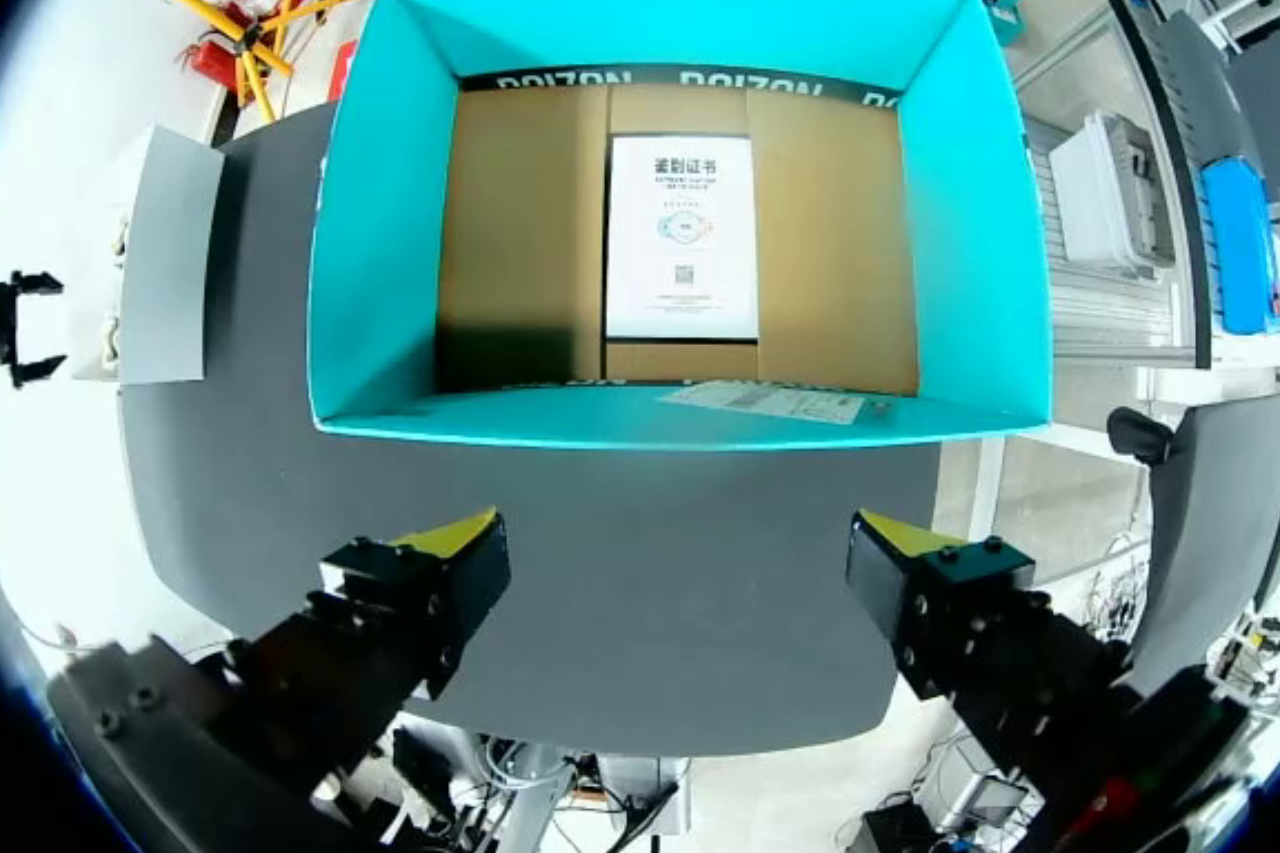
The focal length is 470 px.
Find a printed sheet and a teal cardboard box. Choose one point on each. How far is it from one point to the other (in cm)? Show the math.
Printed sheet: pixel (685, 234), depth ≈ 34.8 cm
Teal cardboard box: pixel (394, 229), depth ≈ 26.8 cm
Gap in the image plane ≈ 19.9 cm
Depth gap = 34.8 − 26.8 = 8.0 cm
Straight-line distance = √(gap in the image plane² + depth gap²) = √(19.9² + 8.0²) = 21.4 cm
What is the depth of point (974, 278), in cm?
26.5
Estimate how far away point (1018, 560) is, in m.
0.07
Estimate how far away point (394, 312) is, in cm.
27.5
